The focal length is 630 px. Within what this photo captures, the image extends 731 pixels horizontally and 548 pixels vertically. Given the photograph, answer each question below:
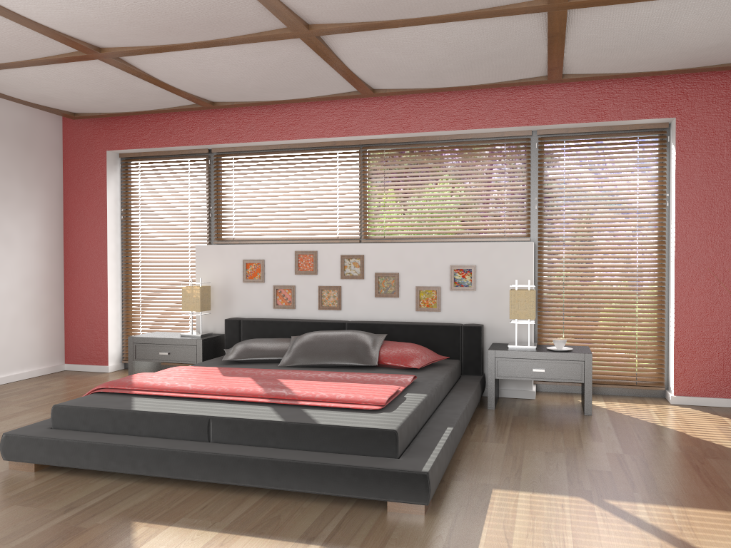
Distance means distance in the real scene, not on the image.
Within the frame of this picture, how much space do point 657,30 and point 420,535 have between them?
2956 millimetres

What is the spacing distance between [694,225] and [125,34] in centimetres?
402

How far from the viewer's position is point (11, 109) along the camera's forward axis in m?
5.52

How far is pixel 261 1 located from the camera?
126 inches

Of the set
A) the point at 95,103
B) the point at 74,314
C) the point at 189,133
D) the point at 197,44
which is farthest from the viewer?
the point at 74,314

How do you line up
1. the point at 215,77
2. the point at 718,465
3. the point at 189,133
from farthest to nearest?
1. the point at 189,133
2. the point at 215,77
3. the point at 718,465

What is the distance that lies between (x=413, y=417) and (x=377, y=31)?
2.17m

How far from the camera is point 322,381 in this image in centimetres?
377

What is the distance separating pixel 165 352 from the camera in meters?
5.22

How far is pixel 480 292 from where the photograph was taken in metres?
4.94

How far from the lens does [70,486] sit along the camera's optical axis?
9.68 feet

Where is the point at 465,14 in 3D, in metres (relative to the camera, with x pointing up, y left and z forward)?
(1.38, -0.53, 3.36)

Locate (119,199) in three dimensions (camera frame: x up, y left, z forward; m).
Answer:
(0.73, 2.39, 6.16)

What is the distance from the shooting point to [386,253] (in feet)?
16.9

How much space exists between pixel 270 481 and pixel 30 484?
1.19 m

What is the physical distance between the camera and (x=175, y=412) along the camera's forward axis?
122 inches

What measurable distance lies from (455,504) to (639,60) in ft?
9.90

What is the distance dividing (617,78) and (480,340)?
213 centimetres

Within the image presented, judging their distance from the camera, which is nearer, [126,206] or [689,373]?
[689,373]

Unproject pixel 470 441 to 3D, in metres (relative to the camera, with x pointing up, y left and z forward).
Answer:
(-0.98, -0.61, 3.69)

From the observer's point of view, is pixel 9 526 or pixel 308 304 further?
pixel 308 304

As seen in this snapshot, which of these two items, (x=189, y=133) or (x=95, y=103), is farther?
(x=189, y=133)

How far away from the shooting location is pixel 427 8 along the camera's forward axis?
3248 millimetres
